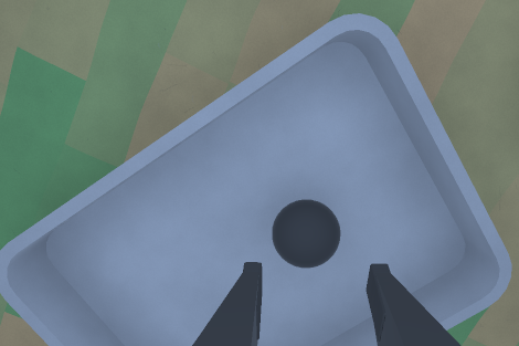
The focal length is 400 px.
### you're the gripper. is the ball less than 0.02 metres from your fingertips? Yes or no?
no

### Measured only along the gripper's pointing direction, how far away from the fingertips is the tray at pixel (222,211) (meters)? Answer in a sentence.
Along the gripper's pointing direction, the tray lies ahead of the fingertips by 0.083 metres.

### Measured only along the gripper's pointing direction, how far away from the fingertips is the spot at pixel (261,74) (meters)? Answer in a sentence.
The fingertips would draw even with the spot at pixel (261,74) after a forward move of 0.071 metres.

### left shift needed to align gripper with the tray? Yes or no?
yes

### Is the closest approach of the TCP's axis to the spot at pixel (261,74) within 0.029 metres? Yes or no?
no

